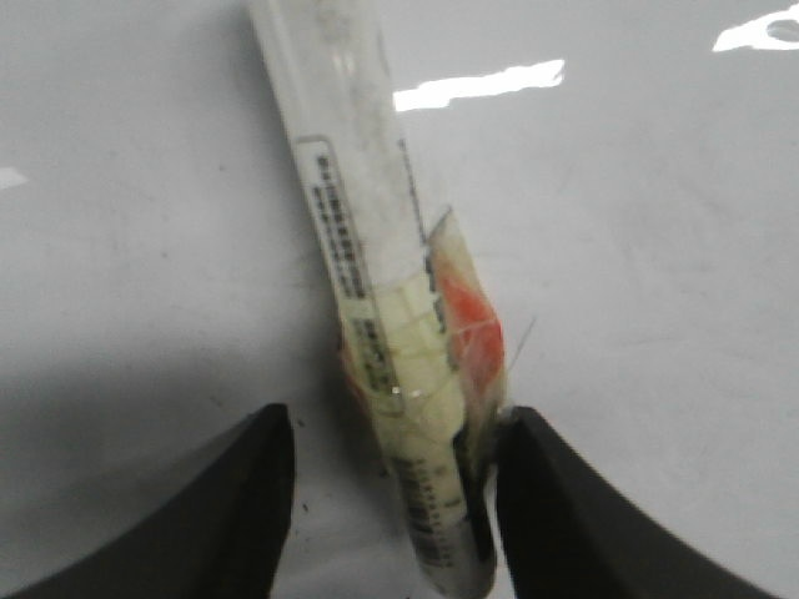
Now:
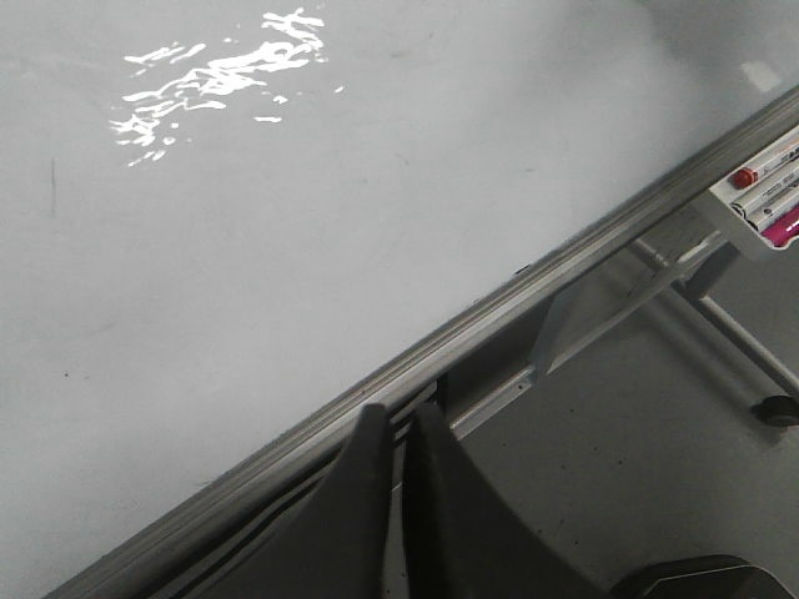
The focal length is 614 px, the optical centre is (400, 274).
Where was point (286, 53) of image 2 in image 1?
out of view
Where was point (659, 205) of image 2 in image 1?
out of view
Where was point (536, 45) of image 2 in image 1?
out of view
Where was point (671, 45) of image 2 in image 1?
out of view
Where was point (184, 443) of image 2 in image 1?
out of view
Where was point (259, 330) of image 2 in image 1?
out of view
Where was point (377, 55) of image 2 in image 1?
out of view
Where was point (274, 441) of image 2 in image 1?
out of view
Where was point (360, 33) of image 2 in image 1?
out of view
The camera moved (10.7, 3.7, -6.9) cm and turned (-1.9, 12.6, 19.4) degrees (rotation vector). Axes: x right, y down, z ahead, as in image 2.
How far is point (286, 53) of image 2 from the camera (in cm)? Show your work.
Match in image 1: out of view, so can't triangulate
Estimated depth ~ 21.2 cm
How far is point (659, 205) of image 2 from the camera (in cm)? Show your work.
Match in image 1: out of view, so can't triangulate
Estimated depth ~ 31.3 cm
